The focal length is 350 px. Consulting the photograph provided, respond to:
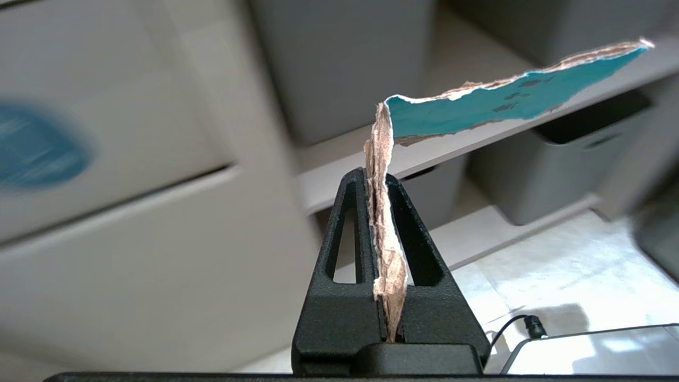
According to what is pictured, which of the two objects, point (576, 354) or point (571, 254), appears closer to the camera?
point (576, 354)

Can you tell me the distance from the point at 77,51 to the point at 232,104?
0.124 meters

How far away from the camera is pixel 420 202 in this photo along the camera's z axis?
78.9 centimetres

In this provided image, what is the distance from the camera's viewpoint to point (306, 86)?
488mm

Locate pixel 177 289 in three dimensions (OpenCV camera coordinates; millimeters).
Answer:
(-242, 143, 512)

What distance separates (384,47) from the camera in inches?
19.16

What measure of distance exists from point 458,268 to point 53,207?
2.706ft

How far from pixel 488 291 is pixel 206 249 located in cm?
68.6

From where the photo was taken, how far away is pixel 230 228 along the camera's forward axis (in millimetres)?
461

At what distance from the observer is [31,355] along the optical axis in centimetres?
47.4

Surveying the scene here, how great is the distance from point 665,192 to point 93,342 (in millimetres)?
1231

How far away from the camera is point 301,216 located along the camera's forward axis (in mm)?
495

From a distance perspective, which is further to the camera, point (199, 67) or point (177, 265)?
point (177, 265)

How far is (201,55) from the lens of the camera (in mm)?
294

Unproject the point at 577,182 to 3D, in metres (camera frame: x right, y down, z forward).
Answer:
(0.565, -0.028, 0.808)

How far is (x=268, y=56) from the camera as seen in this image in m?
0.455

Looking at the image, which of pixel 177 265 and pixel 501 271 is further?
pixel 501 271

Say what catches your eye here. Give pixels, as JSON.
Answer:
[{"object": "torn cardboard scrap", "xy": [498, 101]}]
